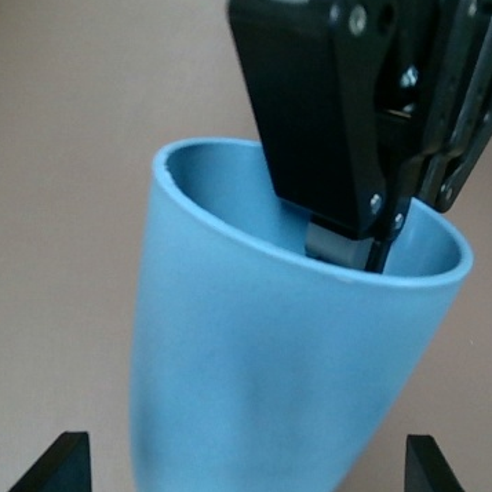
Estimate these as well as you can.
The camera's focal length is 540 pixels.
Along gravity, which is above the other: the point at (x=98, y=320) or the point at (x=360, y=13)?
The point at (x=360, y=13)

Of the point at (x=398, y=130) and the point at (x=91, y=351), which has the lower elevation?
The point at (x=91, y=351)

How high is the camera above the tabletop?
42.0 centimetres

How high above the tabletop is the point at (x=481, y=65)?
28.6 centimetres

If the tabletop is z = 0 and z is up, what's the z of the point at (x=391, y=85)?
28.6 centimetres

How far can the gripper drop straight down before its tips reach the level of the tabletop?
24.6 centimetres

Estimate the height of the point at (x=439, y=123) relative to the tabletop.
27.8 centimetres

